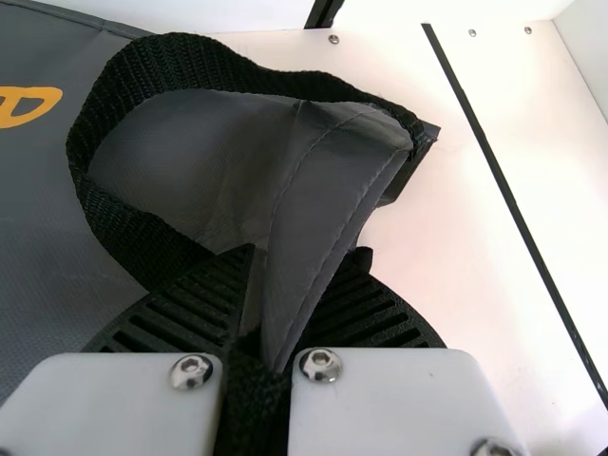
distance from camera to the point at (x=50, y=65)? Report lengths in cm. 31.4 cm
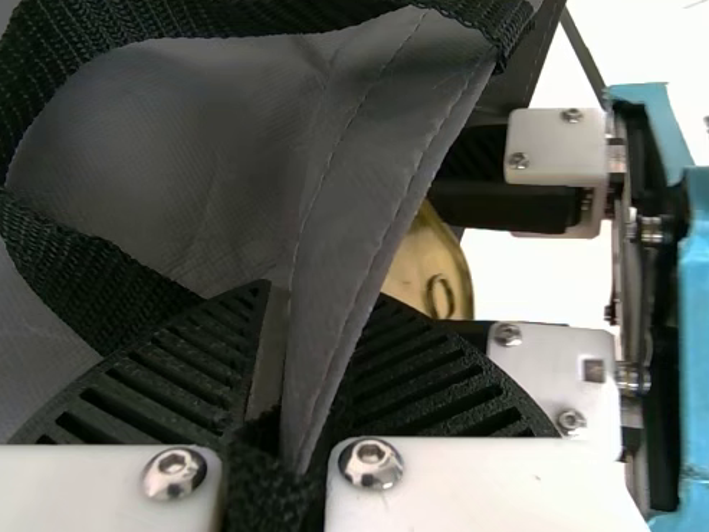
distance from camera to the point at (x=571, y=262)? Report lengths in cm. 43.5 cm
